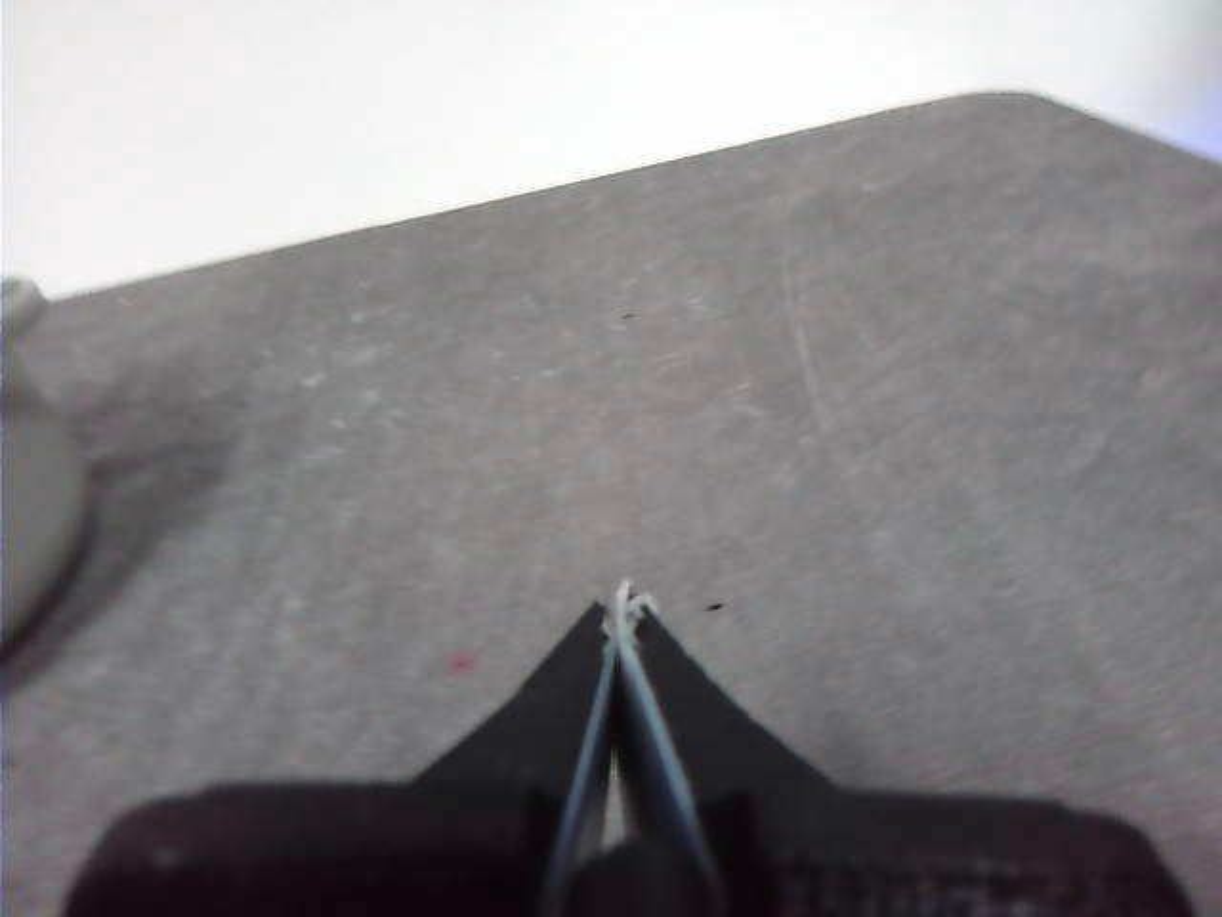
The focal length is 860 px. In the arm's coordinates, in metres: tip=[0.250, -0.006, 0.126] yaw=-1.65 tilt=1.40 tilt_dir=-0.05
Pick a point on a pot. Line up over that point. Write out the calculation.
Pot: at (35, 501)
Where the gripper would land: below the image
Gap right in the image ≈ -0.247 m
Gap up in the image ≈ 0.181 m
Image right, in the arm's axes = (cos(yaw), sin(yaw)) = (cos(-1.65), sin(-1.65)) = (-0.079, -0.997)
Image up, in the arm's axes = (-sin(yaw), cos(yaw)) = (0.997, -0.079)
Move = gap right × image right + gap up × image up = -0.247 × (-0.079, -0.997) + 0.181 × (0.997, -0.079) = (0.200, 0.232) m
Goal = tip + move = (0.250, -0.006) + (0.200, 0.232) = (0.450, 0.226) m
Length of the move = √(0.200² + 0.232²) = 0.306 m
Lined up before moving (within 0.02 m)? 0.306 ≥ 0.02, so no
